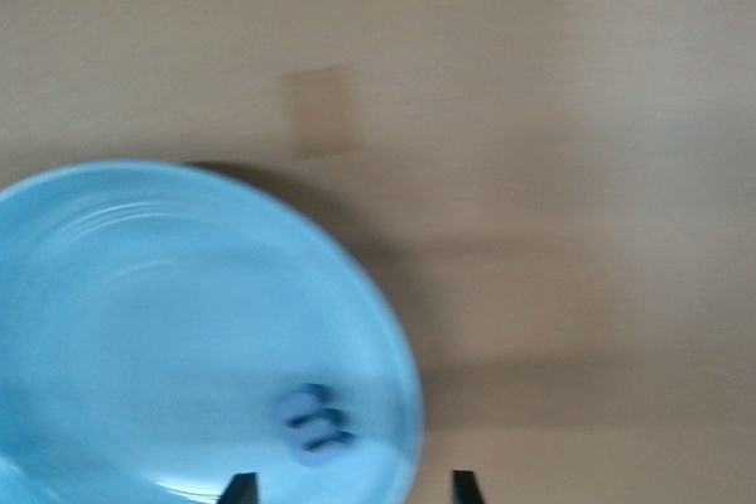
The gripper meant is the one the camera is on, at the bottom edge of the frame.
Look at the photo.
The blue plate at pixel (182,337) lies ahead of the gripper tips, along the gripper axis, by 42 millimeters.
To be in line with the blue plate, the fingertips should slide 74 millimeters to the left.
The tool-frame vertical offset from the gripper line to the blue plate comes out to 47 millimeters up.
